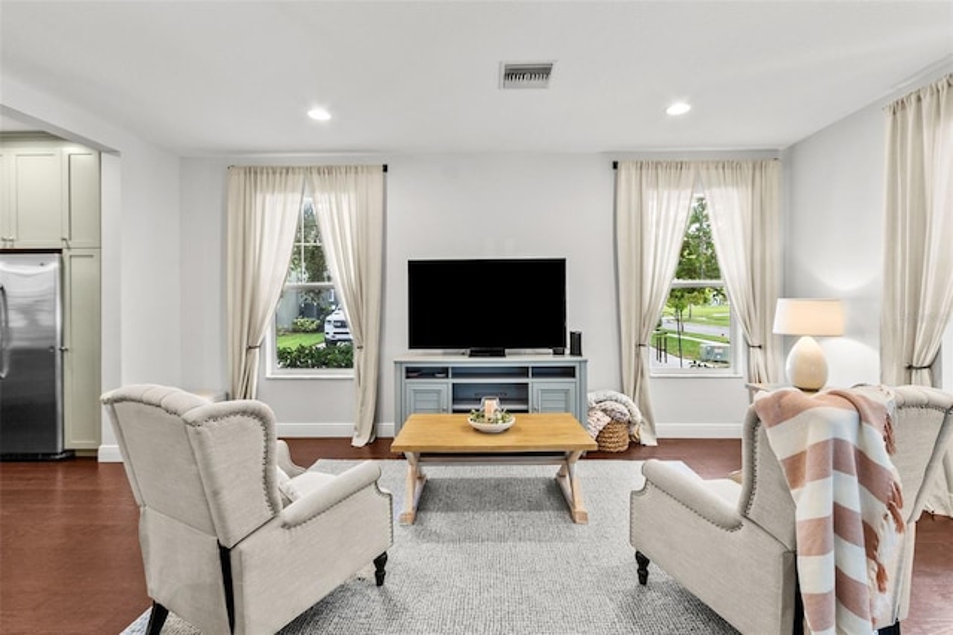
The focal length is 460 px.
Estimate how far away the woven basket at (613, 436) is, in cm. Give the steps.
Edges: (595, 438), (630, 438)
True size ≈ 30.1 cm
Apparent size = 630 − 595 = 35 px
Depth = focal length × true size / apparent size = 460 × 30.1 / 35 = 395.6 cm
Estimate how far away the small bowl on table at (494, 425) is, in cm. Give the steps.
Edges: (466, 421), (515, 421)
True size ≈ 29.6 cm
Apparent size = 515 − 466 = 49 px
Depth = focal length × true size / apparent size = 460 × 29.6 / 49 = 277.9 cm
